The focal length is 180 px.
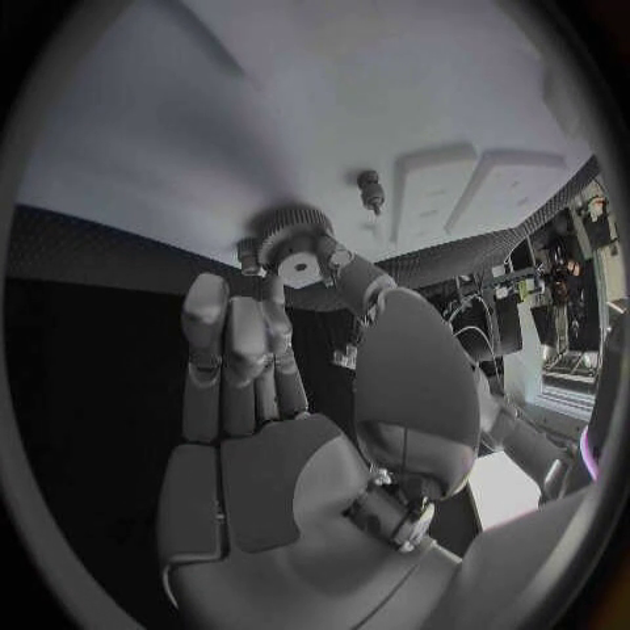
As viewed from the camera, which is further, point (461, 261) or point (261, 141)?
point (461, 261)

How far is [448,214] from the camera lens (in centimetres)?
12.4

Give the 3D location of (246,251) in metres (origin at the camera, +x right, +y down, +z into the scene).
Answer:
(-0.050, -0.040, 0.129)

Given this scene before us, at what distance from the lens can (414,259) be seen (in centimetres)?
26.0

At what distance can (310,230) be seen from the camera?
11.3 cm

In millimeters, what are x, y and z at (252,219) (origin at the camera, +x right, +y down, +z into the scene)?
(-40, -53, 112)

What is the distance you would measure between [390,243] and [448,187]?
0.324 feet

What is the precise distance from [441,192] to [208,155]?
0.144 meters

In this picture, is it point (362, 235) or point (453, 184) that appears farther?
point (362, 235)

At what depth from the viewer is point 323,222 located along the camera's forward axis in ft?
0.372

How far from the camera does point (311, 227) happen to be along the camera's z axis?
0.111 meters

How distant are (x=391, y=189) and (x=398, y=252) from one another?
13.1 centimetres

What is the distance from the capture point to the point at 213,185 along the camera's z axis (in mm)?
76

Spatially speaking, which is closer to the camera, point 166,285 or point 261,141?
point 261,141

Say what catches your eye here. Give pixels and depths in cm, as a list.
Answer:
- round grey toothed gear [294,246]: 11.4 cm

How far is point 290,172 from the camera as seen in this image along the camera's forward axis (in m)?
0.082

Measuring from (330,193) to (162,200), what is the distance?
0.331ft

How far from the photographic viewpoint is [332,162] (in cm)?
8.0
